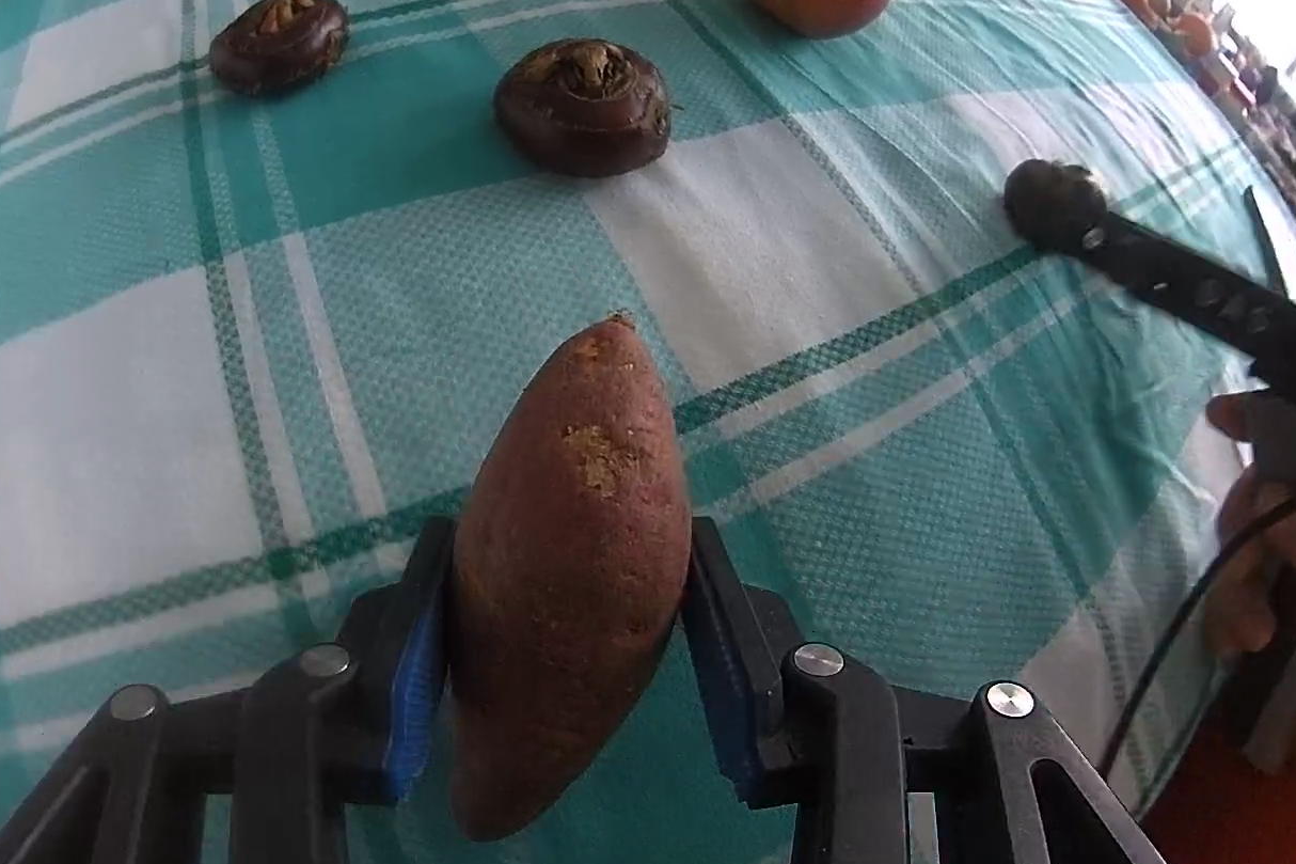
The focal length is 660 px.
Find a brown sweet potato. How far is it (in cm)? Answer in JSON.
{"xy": [575, 523], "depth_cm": 9.1}
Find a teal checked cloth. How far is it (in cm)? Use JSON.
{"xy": [214, 340], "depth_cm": 14.1}
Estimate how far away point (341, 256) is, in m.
0.156
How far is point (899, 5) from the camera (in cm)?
27.1
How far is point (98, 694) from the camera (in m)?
0.099
